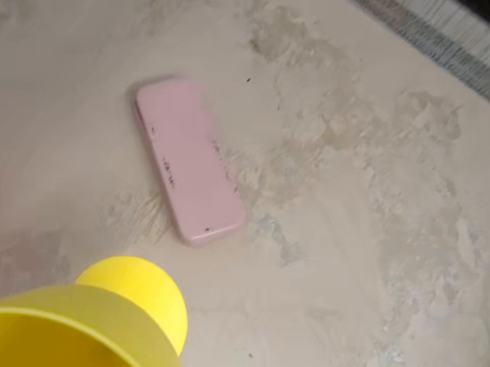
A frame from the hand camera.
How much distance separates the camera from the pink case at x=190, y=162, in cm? 39.9 centimeters
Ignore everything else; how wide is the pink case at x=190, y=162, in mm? 67 millimeters
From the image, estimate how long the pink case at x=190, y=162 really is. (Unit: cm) 16.6 centimeters
